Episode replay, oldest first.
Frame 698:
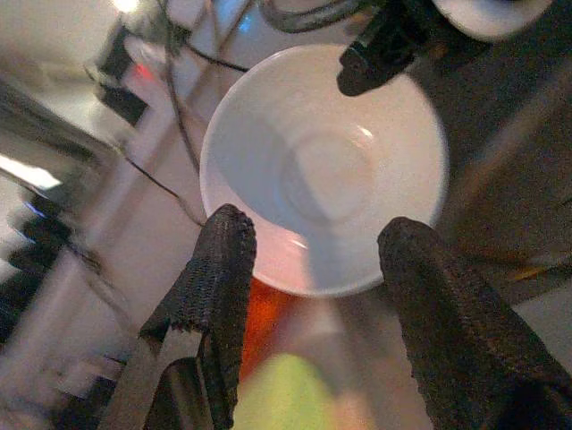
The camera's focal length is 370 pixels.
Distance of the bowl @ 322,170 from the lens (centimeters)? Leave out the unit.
28.0
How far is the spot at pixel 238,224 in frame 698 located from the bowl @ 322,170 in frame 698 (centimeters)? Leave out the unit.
19.4
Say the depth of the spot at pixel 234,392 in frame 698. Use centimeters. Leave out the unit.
7.2
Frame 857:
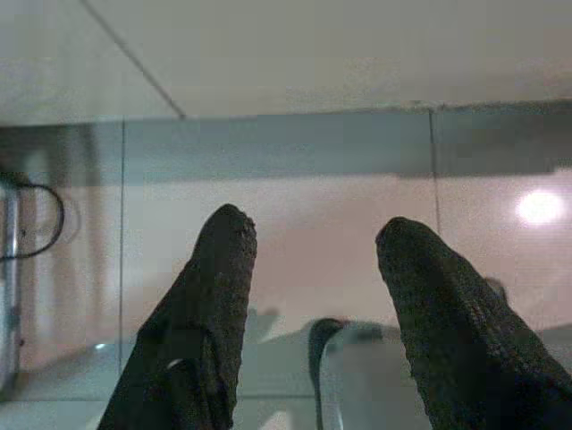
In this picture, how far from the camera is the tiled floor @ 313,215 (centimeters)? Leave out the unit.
63.5
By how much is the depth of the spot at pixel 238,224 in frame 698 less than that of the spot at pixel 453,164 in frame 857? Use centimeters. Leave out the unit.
53.1
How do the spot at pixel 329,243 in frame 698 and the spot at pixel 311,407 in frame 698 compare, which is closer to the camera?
spot at pixel 311,407 in frame 698
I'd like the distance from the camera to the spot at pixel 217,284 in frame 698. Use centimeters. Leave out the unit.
6.9
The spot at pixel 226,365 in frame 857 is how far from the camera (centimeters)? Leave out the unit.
6.8
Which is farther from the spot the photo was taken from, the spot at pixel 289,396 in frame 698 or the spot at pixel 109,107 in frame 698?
spot at pixel 109,107 in frame 698
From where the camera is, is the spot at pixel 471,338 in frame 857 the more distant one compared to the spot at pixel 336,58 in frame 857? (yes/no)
no
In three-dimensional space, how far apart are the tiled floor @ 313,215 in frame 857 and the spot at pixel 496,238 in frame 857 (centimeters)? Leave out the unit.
31.4
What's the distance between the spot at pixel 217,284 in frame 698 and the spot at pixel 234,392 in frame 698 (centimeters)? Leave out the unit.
2.3
